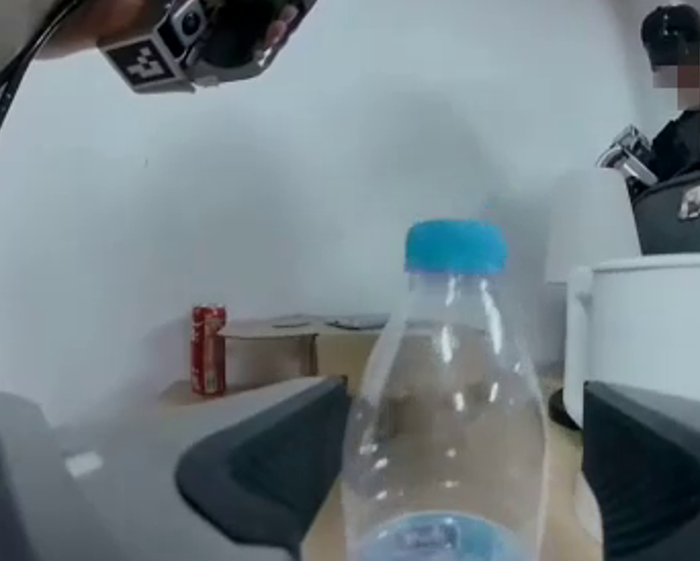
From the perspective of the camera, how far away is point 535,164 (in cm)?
69.0

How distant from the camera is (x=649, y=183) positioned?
0.407m

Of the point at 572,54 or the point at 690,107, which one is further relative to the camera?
the point at 572,54

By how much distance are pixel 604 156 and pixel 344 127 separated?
591 millimetres

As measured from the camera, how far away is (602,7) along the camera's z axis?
758mm

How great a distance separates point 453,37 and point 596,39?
0.767m

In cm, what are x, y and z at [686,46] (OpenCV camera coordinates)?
(68.1, -50.4, 27.9)

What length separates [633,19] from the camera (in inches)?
29.62

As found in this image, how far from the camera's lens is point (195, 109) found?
1.894ft

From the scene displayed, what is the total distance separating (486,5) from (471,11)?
0.264 feet

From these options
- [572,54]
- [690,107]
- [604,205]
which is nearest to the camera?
[604,205]

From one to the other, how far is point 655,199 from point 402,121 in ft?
1.859

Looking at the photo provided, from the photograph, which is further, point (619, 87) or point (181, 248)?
point (619, 87)

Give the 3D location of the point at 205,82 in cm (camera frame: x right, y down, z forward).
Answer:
(-13.7, -16.4, 24.5)

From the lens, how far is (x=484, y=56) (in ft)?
2.187

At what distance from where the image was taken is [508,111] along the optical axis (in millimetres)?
678

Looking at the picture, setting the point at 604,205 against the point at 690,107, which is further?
the point at 690,107

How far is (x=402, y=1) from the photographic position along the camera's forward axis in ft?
2.072

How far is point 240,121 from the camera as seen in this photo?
0.592 metres

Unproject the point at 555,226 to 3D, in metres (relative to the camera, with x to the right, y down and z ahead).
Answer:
(0.315, -0.080, 0.401)

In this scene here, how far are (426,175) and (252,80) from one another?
0.428m

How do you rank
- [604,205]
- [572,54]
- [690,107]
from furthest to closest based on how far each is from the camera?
[572,54], [690,107], [604,205]

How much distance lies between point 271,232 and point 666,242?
72.4cm
